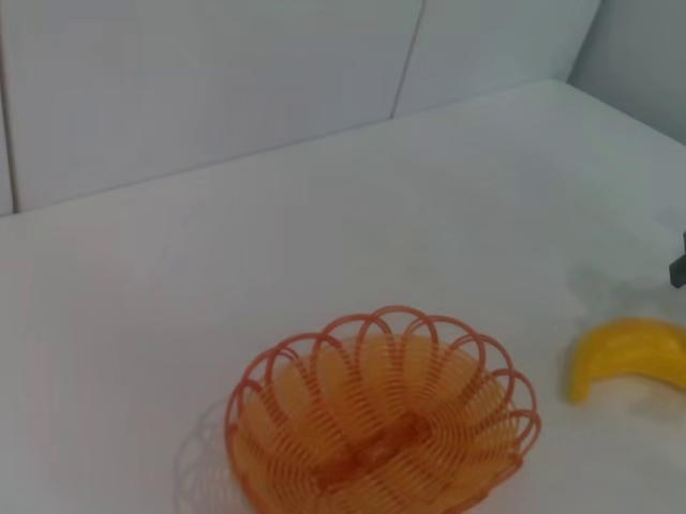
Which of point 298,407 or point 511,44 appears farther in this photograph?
point 511,44

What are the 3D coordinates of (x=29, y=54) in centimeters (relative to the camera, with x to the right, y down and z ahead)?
(-18.7, -12.7, 40.4)

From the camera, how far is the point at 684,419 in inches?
17.36

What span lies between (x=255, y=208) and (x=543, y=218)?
273 millimetres

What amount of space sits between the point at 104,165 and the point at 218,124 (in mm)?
101

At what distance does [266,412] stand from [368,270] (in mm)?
174

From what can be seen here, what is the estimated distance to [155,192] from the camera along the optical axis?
53.0 centimetres

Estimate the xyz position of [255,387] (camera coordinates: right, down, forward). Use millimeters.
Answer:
(-43, 68, 349)

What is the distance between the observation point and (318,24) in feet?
1.815

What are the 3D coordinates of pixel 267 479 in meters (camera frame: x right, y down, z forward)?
(-0.035, 0.113, 0.338)

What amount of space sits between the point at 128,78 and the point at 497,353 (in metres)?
0.321

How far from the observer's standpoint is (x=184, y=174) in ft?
1.826

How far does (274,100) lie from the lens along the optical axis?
57.2 centimetres

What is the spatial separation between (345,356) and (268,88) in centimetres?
27.1

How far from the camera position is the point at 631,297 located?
21.40 inches

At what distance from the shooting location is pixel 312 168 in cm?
60.9

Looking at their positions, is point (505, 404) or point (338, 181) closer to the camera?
point (505, 404)

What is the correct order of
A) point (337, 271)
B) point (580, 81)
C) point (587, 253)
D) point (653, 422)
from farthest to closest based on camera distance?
point (580, 81)
point (587, 253)
point (337, 271)
point (653, 422)

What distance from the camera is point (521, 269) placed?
543mm

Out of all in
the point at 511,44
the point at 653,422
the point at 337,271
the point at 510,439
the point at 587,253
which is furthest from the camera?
the point at 511,44

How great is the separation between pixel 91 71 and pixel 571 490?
39.8 centimetres

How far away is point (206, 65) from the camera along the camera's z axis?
50.0 cm
